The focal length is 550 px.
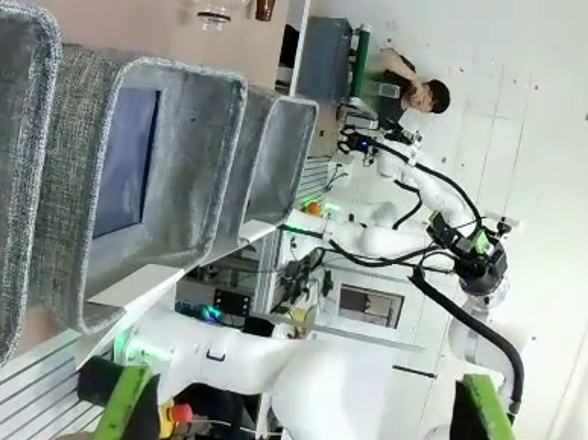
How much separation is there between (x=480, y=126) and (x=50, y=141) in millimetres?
3457

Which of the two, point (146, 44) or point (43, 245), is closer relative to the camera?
point (43, 245)

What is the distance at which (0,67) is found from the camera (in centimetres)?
28.3

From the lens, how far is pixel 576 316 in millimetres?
3482

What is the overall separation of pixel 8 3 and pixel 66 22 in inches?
8.94

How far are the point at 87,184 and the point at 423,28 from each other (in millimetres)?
3491

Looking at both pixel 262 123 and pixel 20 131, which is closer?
pixel 20 131

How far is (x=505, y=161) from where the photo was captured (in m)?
3.47

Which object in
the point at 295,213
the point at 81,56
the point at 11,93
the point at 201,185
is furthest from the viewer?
the point at 295,213

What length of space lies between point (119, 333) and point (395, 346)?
1.38 meters

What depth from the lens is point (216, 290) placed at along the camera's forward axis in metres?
2.11

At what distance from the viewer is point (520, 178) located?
3457 mm

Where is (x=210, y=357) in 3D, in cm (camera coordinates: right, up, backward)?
(-14.6, -24.1, -94.0)

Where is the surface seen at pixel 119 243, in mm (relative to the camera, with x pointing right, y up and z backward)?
(-193, -25, -588)

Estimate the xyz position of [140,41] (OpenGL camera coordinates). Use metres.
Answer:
(-0.163, 0.193, -0.557)

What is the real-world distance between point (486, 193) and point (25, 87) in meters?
3.54

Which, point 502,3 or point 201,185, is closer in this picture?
point 201,185

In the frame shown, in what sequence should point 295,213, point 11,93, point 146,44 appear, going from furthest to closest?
point 295,213 > point 146,44 > point 11,93

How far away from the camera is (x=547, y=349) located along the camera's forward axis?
3554 mm

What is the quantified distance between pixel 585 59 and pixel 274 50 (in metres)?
3.11

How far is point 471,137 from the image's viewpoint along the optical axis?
11.450ft

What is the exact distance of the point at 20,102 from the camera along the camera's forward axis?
0.927 ft

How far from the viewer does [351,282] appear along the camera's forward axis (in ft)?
10.01
